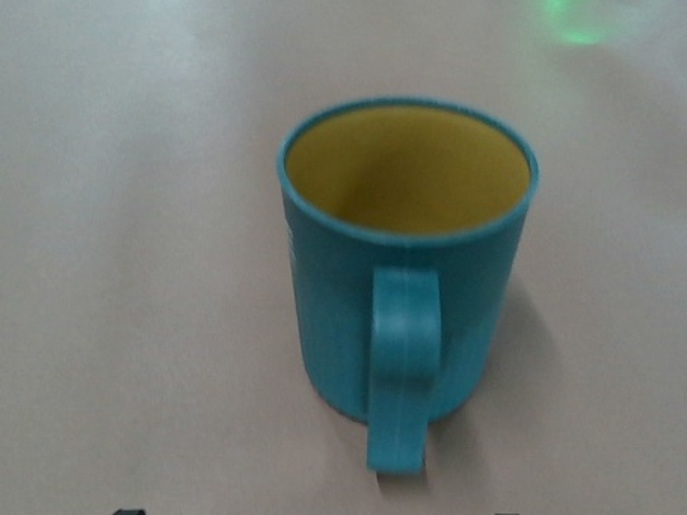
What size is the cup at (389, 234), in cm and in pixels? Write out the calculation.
Real span ≈ 11.8 cm
Opposite edges: (338, 409), (428, 101)
Span in the image = √((428 − 338)² + (409 − 101)²) = 321 px
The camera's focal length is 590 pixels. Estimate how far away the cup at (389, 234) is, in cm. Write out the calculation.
Depth = focal length × real span ÷ span in the image = 590 × 11.8 ÷ 321 = 21.7 cm
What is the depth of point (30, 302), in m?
0.265
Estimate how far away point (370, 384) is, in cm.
15.9
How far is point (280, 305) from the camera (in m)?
0.267
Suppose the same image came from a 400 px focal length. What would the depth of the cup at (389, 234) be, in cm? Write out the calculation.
Depth = focal length × real span ÷ span in the image = 400 × 11.8 ÷ 321 = 14.7 cm
